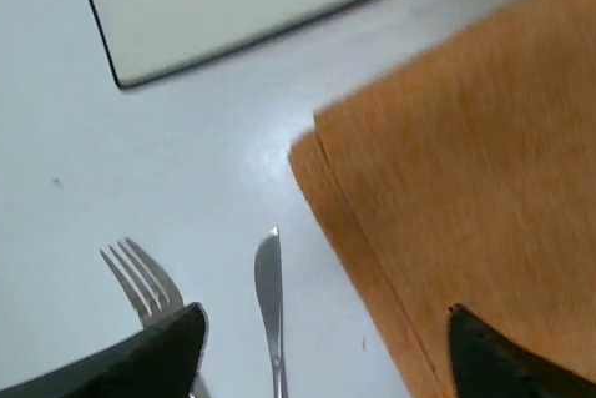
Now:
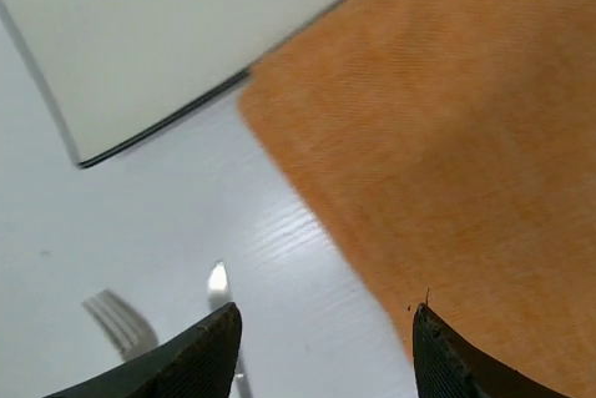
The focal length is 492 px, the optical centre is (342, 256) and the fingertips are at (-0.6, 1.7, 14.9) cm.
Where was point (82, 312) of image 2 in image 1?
[99, 260]
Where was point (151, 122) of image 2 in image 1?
[202, 50]
